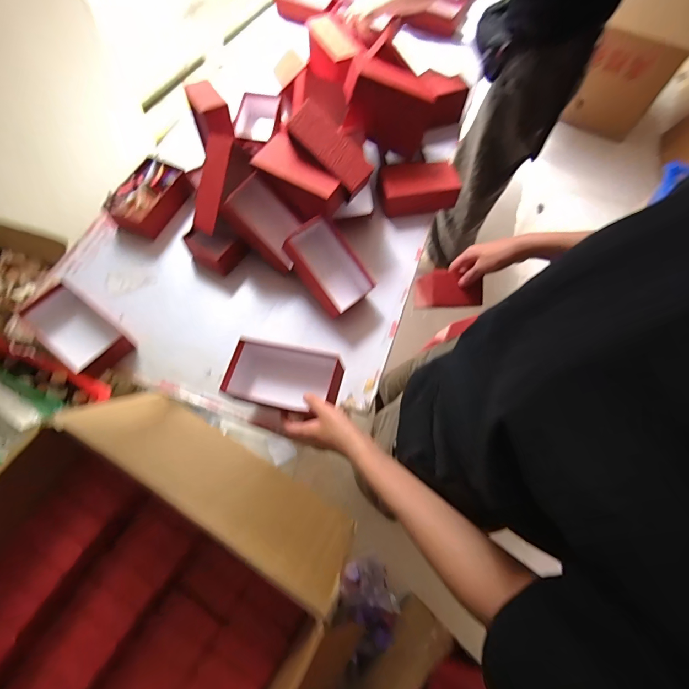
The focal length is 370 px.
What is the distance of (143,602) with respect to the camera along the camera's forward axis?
2.859 feet

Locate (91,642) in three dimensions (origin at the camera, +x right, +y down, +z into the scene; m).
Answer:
(-0.556, 0.654, 0.813)

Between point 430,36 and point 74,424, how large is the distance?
1.39 meters

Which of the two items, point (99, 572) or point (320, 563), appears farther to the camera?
point (99, 572)

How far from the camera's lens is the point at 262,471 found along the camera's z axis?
100.5 cm

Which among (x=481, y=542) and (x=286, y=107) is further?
(x=286, y=107)

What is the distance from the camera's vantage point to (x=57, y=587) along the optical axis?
806mm

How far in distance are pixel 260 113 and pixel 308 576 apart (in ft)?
3.37

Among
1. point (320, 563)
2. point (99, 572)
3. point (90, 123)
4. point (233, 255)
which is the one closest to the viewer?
point (233, 255)

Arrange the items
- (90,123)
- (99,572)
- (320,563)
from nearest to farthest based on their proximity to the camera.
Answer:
(320,563) → (99,572) → (90,123)

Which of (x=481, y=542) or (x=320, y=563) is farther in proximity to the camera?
(x=320, y=563)

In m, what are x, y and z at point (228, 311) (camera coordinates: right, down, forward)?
(-0.216, -0.061, 0.689)

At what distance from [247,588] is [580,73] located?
1530mm

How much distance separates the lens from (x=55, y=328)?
2.067ft

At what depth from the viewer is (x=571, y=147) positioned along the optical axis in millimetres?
2204

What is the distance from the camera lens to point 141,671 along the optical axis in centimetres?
86.8

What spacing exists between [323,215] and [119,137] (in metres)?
1.74

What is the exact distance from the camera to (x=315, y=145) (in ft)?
2.07

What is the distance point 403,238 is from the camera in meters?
0.77

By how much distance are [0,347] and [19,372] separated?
8.1 cm

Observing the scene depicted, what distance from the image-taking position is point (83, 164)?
169.3 cm

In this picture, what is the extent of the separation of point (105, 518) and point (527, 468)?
92.4 centimetres

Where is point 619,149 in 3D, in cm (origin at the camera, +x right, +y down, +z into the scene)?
(164.4, -116.7, 220.9)
